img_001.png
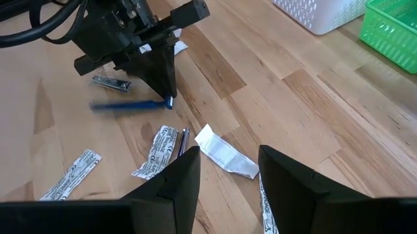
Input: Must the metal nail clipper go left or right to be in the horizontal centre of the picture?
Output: right
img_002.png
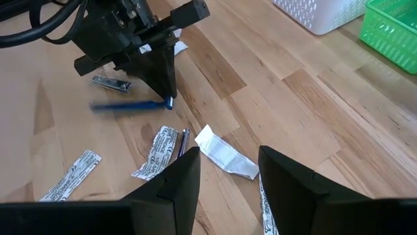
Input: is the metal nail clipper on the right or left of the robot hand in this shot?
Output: left
